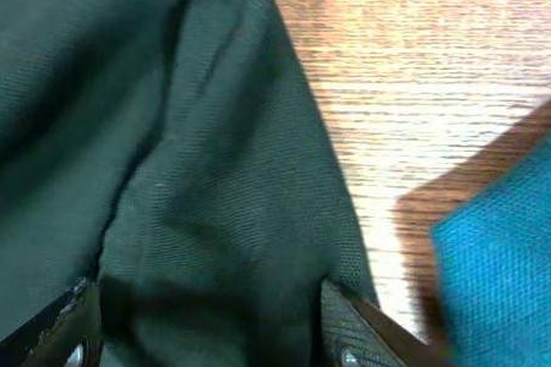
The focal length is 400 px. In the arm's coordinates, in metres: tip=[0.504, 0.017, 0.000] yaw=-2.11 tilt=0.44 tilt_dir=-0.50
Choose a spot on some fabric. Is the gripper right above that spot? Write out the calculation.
Fabric: pixel (525, 241)
Where the gripper would land: (218, 297)
Gap right in the image ≈ 0.067 m
Gap up in the image ≈ 0.016 m
Image right, in the arm's axes = (cos(yaw), sin(yaw)) = (cos(-2.11), sin(-2.11)) = (-0.513, -0.858)
Image up, in the arm's axes = (-sin(yaw), cos(yaw)) = (0.858, -0.513)
Move = gap right · image right + gap up · image up = 0.067 · (-0.513, -0.858) + 0.016 · (0.858, -0.513) = (-0.021, -0.066) m
Goal = tip + move = (0.504, 0.017) + (-0.021, -0.066) = (0.483, -0.049) m
Distance to move = √((-0.021)² + (-0.066)²) = 0.069 m
Lined up (within 0.02 m)? 0.069 ≥ 0.02, so no
